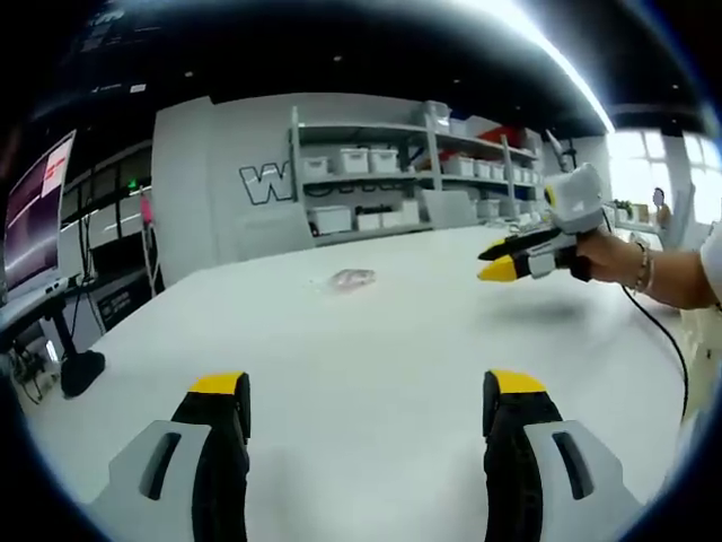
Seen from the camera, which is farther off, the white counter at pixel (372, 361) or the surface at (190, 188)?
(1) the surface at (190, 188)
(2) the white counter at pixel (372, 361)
(1) the surface at (190, 188)
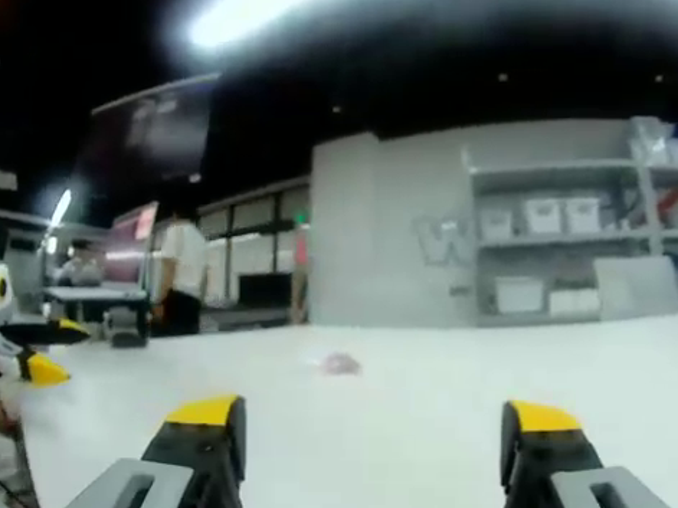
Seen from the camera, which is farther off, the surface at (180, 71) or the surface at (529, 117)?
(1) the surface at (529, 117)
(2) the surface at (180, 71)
(1) the surface at (529, 117)
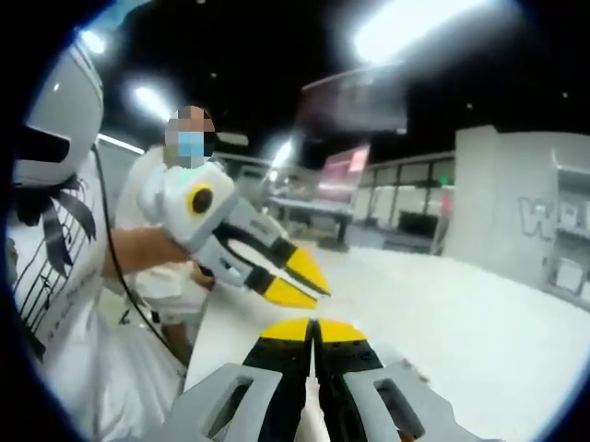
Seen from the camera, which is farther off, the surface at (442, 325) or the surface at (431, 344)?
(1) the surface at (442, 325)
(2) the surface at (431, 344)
(1) the surface at (442, 325)
